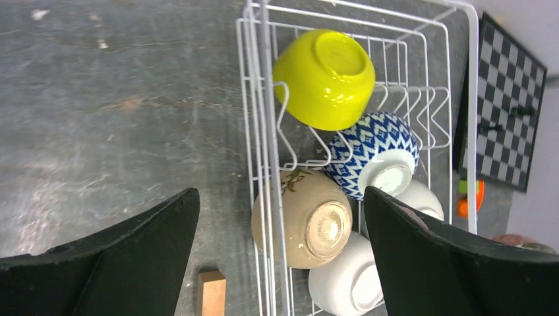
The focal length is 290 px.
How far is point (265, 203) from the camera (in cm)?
29.7
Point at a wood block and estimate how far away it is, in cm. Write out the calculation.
Location: (212, 281)
Endpoints: (199, 292), (226, 294)
Apparent size = sqrt((226 - 199)^2 + (294 - 292)^2) = 27 px
Real size: about 2.8 cm
Depth = focal length * real size / apparent size = 290 * 2.8 / 27 = 30.1 cm
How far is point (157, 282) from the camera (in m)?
0.10
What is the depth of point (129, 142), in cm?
27.5
